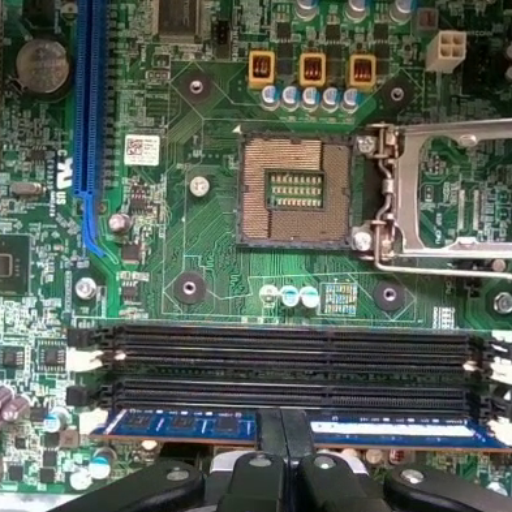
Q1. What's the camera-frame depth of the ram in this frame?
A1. Depth: 17.7cm.

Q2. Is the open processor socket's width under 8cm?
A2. Yes.

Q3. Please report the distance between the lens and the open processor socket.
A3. Estimated at 19.2cm.

